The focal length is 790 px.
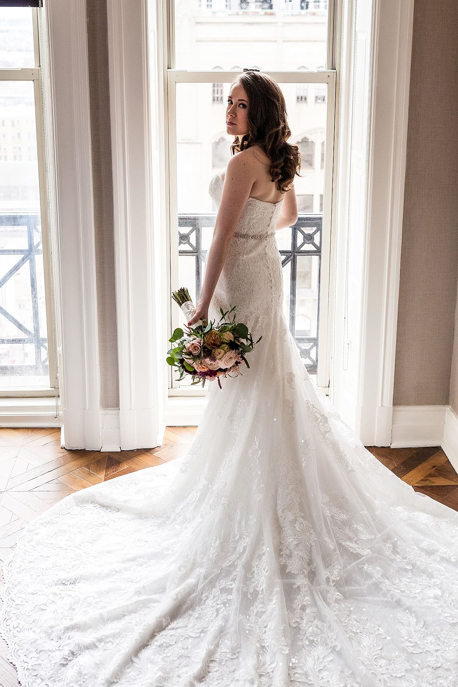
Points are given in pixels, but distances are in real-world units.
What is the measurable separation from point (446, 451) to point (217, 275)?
73.9 inches

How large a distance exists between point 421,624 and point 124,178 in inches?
96.9

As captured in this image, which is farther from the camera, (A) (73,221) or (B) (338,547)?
(A) (73,221)

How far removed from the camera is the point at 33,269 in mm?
4596

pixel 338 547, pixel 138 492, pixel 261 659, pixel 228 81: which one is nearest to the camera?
pixel 261 659

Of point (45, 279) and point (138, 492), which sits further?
point (45, 279)

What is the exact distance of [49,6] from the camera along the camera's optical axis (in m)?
3.73

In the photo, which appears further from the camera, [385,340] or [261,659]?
[385,340]

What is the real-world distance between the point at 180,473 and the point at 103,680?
39.5 inches

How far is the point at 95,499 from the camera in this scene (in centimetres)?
349

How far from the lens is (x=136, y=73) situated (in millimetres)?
3794

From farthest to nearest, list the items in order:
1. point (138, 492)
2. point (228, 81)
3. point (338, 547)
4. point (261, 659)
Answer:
1. point (228, 81)
2. point (138, 492)
3. point (338, 547)
4. point (261, 659)

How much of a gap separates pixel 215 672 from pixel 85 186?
2419 mm

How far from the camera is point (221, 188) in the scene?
10.1 feet

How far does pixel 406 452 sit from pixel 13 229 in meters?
2.53

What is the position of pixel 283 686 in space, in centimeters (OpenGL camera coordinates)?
(16, -99, -225)

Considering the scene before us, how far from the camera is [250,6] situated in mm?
4247

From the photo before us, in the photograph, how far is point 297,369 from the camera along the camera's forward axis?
10.1ft

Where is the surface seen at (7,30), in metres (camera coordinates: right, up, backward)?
(-1.18, 1.67, -4.25)

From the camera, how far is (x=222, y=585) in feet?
8.83

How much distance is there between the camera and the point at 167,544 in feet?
9.88

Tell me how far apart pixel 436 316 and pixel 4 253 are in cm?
246

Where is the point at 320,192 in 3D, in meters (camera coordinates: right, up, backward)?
(0.52, 0.86, -4.50)
